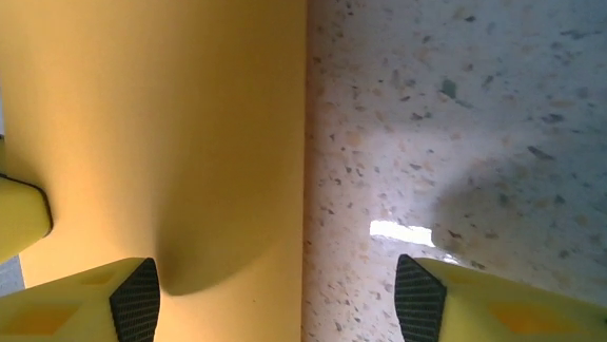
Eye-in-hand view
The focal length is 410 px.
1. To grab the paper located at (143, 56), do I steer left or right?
left
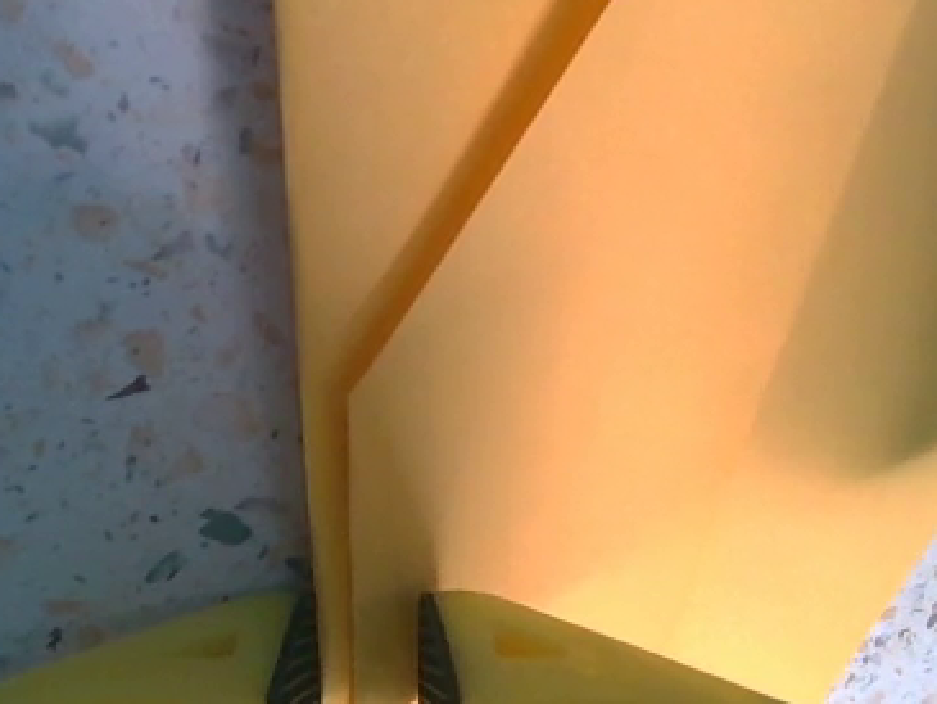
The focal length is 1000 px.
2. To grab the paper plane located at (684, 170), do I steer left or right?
right
